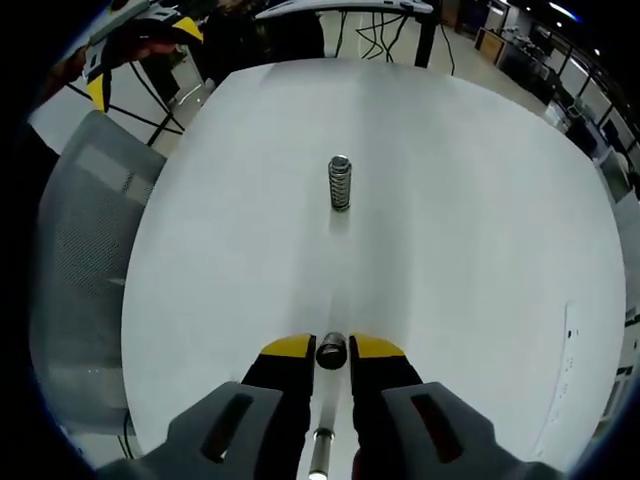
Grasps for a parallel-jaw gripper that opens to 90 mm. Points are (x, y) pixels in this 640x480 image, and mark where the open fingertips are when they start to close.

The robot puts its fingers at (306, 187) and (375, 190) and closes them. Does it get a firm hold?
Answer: Yes

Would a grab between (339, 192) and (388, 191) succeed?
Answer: No

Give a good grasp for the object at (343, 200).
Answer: [[316, 189], [365, 189]]

